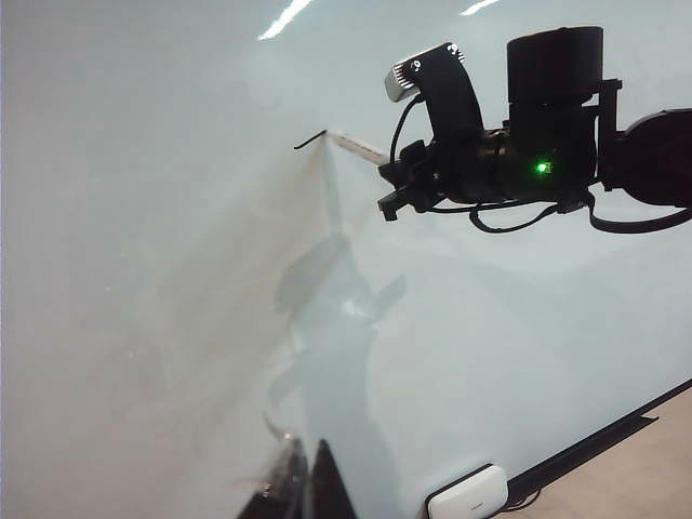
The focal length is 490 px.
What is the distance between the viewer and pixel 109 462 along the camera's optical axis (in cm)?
51.8

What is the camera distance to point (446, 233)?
2.152 feet

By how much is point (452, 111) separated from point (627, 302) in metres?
0.594

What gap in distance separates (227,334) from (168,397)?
0.090 metres

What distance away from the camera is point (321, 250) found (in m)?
0.585

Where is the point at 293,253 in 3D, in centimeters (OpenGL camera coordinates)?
(-7.2, 0.8, -57.1)

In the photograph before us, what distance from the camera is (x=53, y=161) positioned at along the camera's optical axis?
18.26 inches

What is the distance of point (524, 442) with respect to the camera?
2.517 ft

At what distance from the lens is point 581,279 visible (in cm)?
77.3

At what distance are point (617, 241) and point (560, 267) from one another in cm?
12.6

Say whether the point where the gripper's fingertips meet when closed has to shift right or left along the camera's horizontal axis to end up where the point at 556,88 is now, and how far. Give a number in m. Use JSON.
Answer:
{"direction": "right", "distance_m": 0.139}

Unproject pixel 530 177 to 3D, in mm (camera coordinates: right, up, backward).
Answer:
(124, 59, -347)

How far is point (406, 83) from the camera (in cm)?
39.6

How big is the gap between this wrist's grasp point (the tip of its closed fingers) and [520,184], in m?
0.304

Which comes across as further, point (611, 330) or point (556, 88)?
point (611, 330)

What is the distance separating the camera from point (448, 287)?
2.193 feet

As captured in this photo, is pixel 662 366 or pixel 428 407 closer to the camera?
pixel 428 407

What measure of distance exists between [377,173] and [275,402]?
0.995 feet

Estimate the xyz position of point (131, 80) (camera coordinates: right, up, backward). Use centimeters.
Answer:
(-21.8, 17.6, -48.2)

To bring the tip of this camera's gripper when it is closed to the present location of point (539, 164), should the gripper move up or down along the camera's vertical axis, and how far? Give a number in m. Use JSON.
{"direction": "up", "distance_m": 0.104}

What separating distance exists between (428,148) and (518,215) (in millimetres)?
331

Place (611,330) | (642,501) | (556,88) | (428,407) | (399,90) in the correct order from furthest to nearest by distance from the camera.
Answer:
(642,501) → (611,330) → (428,407) → (399,90) → (556,88)

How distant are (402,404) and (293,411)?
0.505ft

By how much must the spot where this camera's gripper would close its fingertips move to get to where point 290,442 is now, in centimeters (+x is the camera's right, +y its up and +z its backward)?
(-7.0, -18.5, -50.7)

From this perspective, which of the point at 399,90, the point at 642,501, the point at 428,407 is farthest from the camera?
the point at 642,501

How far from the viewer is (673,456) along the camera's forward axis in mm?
1665

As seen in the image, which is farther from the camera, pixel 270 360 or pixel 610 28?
pixel 610 28
